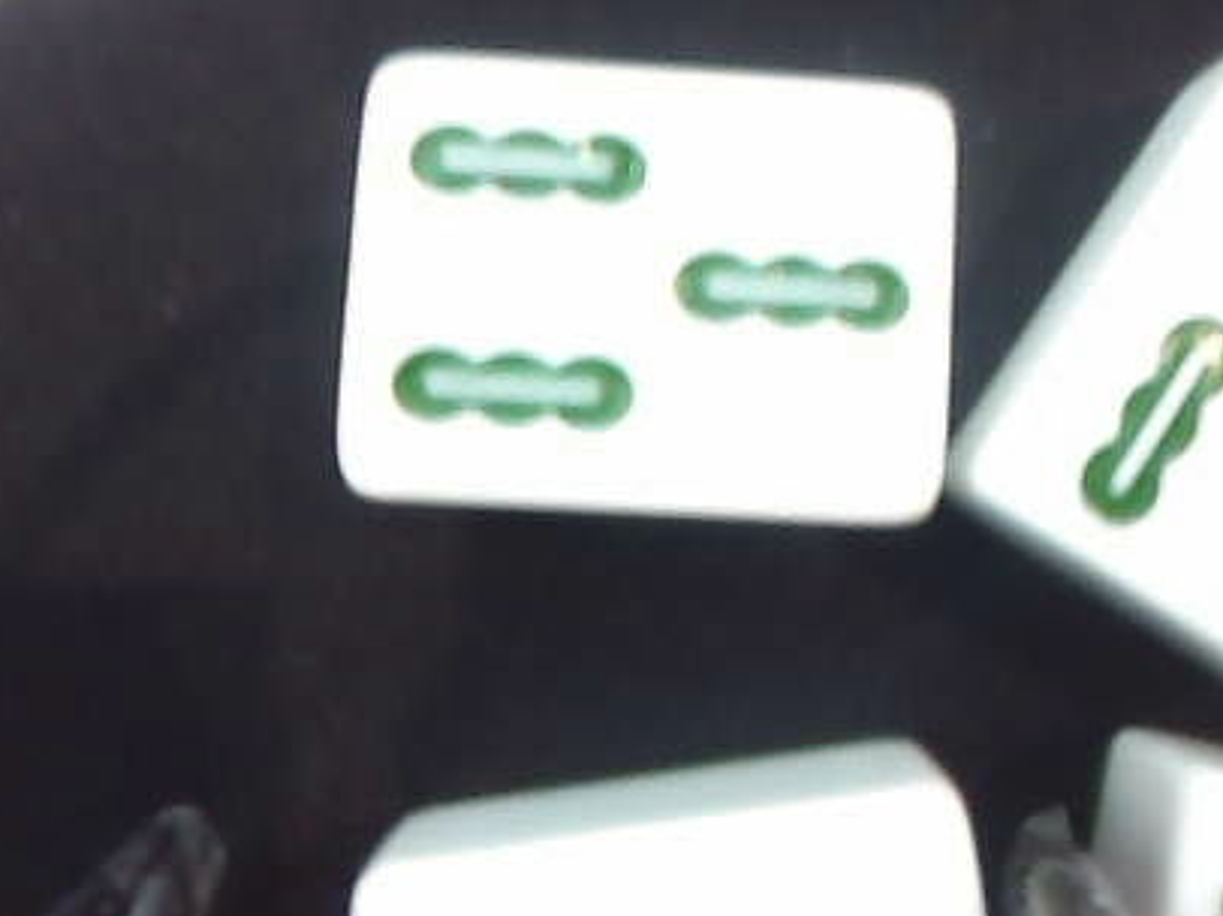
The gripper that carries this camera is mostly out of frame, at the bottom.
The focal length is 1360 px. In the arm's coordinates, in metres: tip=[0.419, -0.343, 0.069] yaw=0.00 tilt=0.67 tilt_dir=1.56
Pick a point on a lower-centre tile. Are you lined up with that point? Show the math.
Lower-centre tile: pixel (673, 908)
Where the gripper would land if it went straight down: (594, 884)
Error right in the picture: about 0.005 m
Error up in the picture: about -0.001 m
Picture right, in the arm's axes = (cos(yaw), sin(yaw)) = (cos(0.00), sin(0.00)) = (1.000, 0.000)
Picture up, in the arm's axes = (-sin(yaw), cos(yaw)) = (0.000, 1.000)
Move = error right * picture right + error up * picture up = 0.005 * (1.000, 0.000) + (-0.001) * (0.000, 1.000) = (0.005, -0.001) m
Goal = tip + move = (0.419, -0.343) + (0.005, -0.001) = (0.424, -0.344) m
Length of the move = sqrt(0.005^2 + (-0.001)^2) = 0.005 m
Lined up (within 0.02 m)? 0.005 < 0.02, so yes
